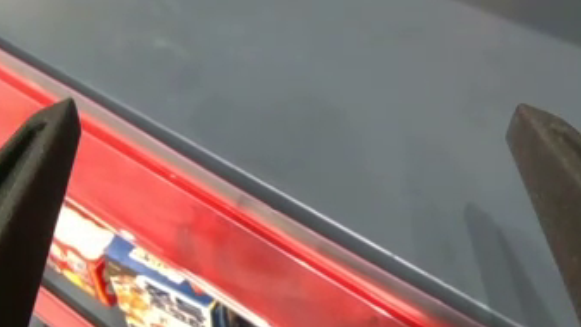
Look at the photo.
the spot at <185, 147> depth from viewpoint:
23 centimeters
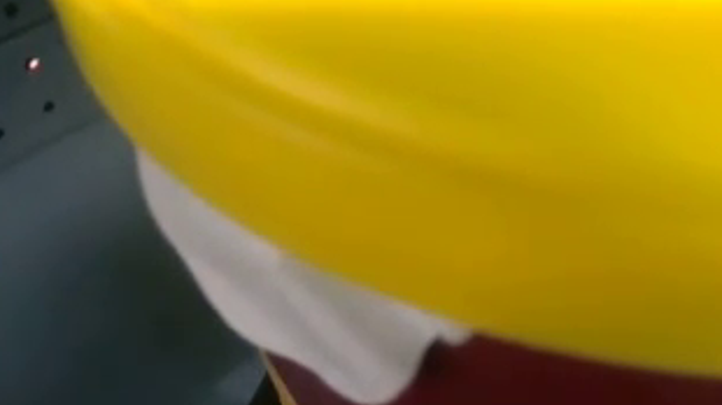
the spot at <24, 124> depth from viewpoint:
36 centimeters
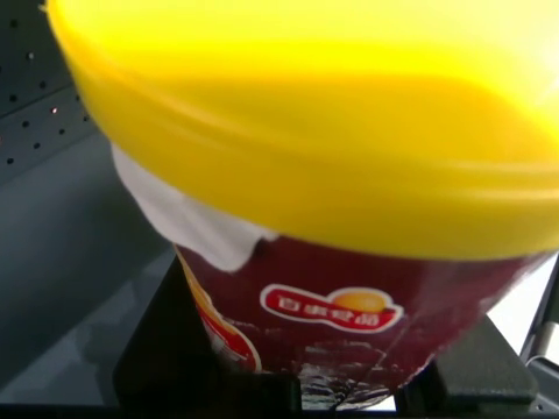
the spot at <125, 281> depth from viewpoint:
27 centimeters
